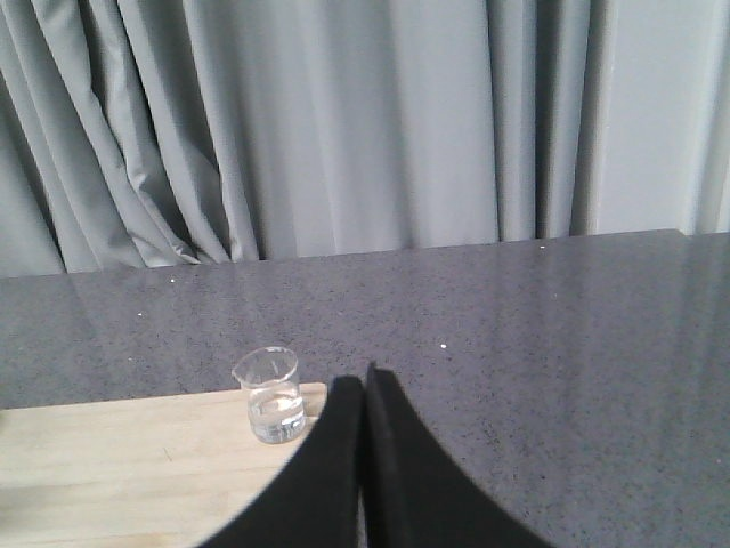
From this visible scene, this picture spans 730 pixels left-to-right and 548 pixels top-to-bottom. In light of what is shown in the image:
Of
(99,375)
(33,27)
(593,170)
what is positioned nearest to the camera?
(99,375)

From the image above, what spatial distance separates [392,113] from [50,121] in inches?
17.04

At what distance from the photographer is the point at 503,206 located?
2.540 feet

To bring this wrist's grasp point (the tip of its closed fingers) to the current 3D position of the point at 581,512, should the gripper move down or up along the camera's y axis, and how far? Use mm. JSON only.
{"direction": "down", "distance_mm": 139}

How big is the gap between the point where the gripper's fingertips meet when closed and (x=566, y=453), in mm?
369

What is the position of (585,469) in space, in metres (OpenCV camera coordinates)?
(0.161, 0.154, 0.418)

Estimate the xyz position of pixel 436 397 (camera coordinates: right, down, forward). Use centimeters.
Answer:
(6.1, 12.2, 50.3)

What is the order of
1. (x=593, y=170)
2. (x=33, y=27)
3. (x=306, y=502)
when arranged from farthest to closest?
(x=593, y=170), (x=33, y=27), (x=306, y=502)

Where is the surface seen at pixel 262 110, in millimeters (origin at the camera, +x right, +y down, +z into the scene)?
(-141, -201, 744)

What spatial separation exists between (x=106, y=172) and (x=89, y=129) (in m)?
0.061

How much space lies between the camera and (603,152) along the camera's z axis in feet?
2.391

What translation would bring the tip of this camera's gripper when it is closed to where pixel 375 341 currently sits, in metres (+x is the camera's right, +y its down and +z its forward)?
(0.007, 0.054, 0.476)

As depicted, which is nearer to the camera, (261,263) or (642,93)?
(642,93)

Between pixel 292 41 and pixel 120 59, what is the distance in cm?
20.6

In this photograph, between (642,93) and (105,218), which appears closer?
(642,93)

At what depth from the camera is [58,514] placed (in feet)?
1.319

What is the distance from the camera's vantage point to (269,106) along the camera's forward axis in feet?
2.432

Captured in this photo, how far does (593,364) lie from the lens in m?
0.525

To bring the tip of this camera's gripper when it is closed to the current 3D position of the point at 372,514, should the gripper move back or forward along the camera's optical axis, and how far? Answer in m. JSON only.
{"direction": "back", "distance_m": 0.028}

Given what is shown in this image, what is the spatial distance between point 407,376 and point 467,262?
0.250m

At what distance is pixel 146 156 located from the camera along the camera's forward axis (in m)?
0.726

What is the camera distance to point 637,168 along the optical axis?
73.7 centimetres

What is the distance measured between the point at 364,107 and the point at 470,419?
42.0 cm

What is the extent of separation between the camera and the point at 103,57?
27.09 inches

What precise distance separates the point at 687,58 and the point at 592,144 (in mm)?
140

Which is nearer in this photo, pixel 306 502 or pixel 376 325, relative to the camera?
pixel 306 502

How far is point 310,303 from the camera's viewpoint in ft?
2.238
